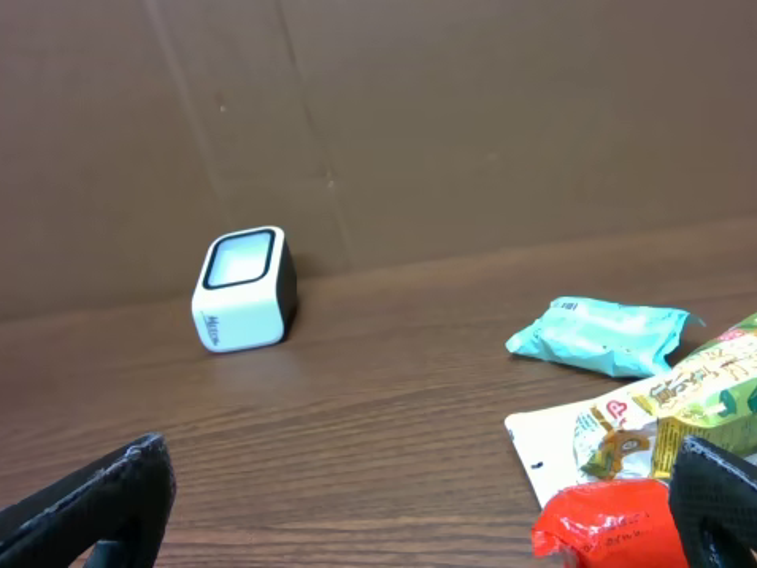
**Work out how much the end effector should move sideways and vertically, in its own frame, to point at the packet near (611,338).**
Right 14.3 cm, down 13.0 cm

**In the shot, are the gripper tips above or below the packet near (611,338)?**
Below

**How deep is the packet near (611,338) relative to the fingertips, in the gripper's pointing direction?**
26.3 cm

